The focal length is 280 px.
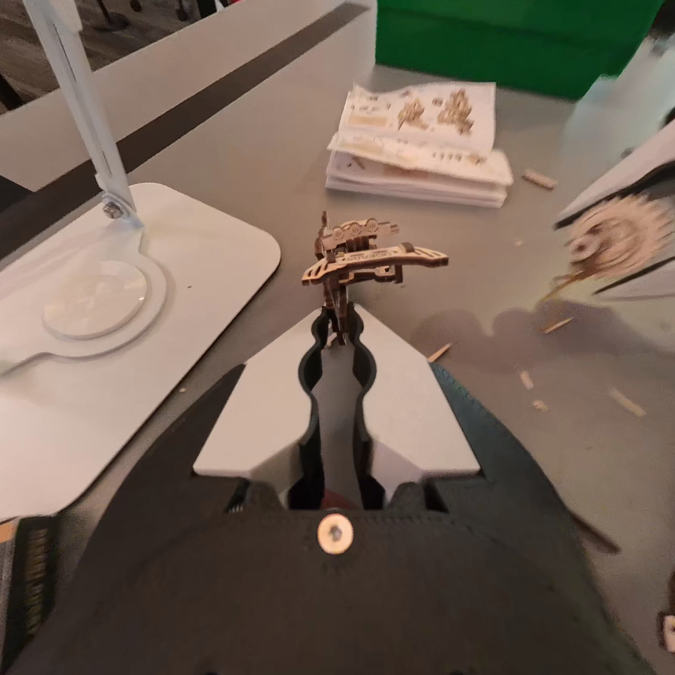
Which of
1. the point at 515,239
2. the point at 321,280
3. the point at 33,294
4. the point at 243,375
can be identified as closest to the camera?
the point at 243,375

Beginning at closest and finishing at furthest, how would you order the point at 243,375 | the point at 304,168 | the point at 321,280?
the point at 243,375
the point at 321,280
the point at 304,168

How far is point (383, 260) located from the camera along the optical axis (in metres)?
0.117

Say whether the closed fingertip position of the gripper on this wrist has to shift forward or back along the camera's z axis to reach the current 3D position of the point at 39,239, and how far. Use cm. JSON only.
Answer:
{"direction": "forward", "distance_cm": 7.5}

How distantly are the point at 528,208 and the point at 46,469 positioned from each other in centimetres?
40.0

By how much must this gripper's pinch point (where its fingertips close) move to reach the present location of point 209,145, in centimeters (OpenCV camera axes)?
(-13.2, -18.2, 13.9)

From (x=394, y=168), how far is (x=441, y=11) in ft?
0.726

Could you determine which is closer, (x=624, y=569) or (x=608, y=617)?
(x=608, y=617)

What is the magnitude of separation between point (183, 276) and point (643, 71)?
2.165 feet

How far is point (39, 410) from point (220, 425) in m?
0.171

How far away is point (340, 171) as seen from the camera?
0.263m

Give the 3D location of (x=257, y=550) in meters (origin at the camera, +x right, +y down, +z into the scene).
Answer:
(-0.013, 0.035, 0.047)

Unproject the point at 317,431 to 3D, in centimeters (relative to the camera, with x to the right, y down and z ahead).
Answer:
(-0.6, 2.7, 8.1)

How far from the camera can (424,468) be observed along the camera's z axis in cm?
6.3

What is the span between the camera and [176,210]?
0.795 ft

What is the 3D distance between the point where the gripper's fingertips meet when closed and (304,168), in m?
0.199

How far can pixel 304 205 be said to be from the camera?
0.839ft

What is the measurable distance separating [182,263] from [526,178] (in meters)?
0.330

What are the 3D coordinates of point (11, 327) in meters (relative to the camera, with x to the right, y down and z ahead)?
(-0.213, -0.006, 0.185)

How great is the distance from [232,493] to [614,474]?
8.48 inches

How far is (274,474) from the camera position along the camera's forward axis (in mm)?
66

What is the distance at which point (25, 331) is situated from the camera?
183 mm

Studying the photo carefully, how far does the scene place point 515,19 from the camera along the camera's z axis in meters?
0.306

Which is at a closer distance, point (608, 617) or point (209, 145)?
point (608, 617)

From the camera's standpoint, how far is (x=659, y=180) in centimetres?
12.3

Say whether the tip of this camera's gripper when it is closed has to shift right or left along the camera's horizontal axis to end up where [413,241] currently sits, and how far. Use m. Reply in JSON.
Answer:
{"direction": "right", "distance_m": 0.064}

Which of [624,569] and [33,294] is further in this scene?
[33,294]
